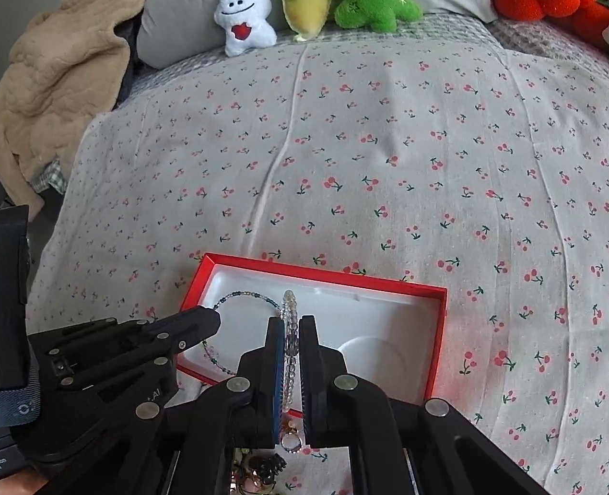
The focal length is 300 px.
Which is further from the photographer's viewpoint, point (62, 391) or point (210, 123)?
point (210, 123)

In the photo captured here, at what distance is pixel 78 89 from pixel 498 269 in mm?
1060

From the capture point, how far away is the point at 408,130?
0.289 meters

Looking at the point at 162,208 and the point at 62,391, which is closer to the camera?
the point at 62,391

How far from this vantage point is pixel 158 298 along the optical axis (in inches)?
10.82

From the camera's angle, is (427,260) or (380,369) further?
(427,260)

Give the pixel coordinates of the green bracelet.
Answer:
(249, 296)

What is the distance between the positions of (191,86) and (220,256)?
368 mm

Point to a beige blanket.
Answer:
(62, 66)

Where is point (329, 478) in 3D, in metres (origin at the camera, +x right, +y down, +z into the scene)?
(0.020, 0.167, 0.165)

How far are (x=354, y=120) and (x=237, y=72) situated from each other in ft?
0.729

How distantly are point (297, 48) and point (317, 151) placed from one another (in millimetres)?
223

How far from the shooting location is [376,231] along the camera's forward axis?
9.89 inches

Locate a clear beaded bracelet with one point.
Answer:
[289, 306]

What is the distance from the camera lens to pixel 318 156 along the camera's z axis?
308 mm

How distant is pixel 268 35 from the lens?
0.479 meters

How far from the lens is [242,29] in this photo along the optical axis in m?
0.468

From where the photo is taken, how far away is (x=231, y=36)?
0.483m

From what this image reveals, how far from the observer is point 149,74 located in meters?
0.735

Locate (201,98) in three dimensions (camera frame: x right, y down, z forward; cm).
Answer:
(-16.5, -24.2, 41.2)
